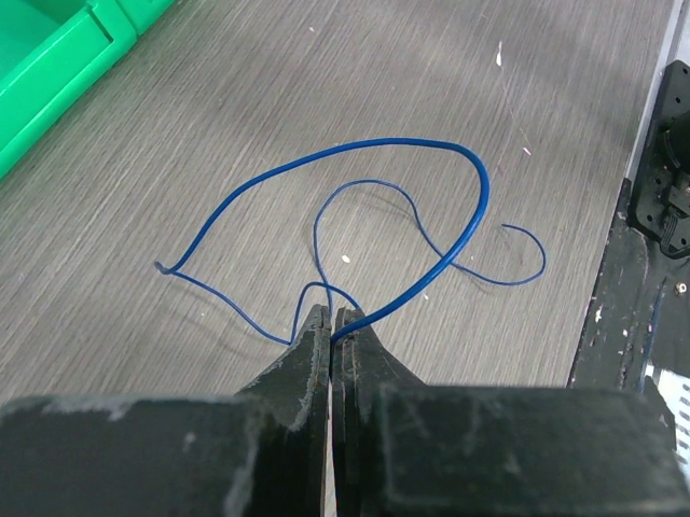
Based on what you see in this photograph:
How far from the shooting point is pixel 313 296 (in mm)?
297

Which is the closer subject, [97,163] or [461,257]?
[97,163]

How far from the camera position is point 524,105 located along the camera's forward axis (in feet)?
1.287

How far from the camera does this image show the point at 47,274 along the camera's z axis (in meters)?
0.254

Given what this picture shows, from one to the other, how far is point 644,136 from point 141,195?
43.7 centimetres

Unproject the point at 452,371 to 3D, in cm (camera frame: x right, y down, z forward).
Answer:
(7.3, 7.7, 31.6)

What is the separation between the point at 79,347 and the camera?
25.1cm

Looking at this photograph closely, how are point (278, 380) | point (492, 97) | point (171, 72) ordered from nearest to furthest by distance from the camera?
point (278, 380) < point (171, 72) < point (492, 97)

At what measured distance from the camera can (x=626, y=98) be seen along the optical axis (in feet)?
1.428

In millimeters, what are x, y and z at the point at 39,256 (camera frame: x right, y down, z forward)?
(-168, -1, 255)

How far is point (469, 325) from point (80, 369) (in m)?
0.243

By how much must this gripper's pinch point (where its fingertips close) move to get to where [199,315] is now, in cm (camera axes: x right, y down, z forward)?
(-8.3, 1.5, 12.5)

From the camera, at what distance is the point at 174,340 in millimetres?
266

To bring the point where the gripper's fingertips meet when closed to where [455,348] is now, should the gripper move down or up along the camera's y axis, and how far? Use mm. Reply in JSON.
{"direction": "down", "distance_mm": 43}

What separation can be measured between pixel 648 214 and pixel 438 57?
224 mm

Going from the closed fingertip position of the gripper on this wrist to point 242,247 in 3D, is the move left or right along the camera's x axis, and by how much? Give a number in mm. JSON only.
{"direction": "left", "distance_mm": 62}

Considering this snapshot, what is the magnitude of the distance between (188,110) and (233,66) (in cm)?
4.7

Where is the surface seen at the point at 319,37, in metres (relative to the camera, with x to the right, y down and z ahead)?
(-0.019, -0.164, 0.344)

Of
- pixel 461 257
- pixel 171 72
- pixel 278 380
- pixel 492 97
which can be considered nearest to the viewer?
pixel 278 380

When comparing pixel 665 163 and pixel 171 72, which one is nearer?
pixel 171 72

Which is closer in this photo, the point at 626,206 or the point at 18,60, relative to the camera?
the point at 18,60

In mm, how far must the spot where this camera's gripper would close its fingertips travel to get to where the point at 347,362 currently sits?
53

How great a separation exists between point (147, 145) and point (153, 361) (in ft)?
0.429

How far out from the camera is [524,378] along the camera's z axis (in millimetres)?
331

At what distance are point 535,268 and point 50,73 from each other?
33.7 centimetres

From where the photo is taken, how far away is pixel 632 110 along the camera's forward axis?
434mm

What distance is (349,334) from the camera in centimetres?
11.6
